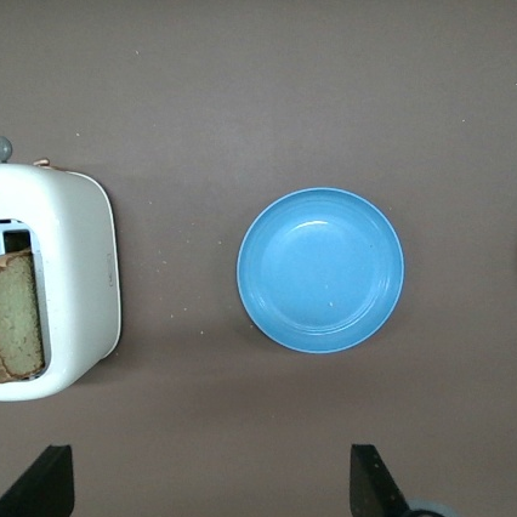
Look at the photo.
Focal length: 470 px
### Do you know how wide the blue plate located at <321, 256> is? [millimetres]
198 millimetres

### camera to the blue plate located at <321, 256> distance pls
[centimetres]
57.4 centimetres

